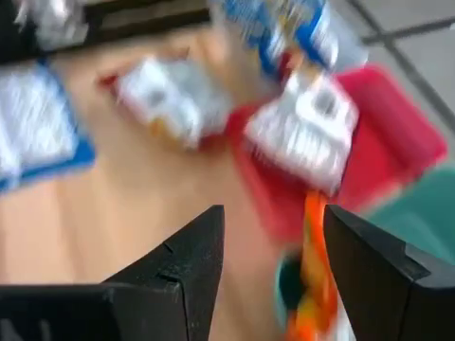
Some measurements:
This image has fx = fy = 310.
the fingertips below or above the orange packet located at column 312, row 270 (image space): above
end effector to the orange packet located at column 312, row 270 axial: 8 centimeters
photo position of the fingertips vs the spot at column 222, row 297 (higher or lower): higher
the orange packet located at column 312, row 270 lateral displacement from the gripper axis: right by 3 centimeters
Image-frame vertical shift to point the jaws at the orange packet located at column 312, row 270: down
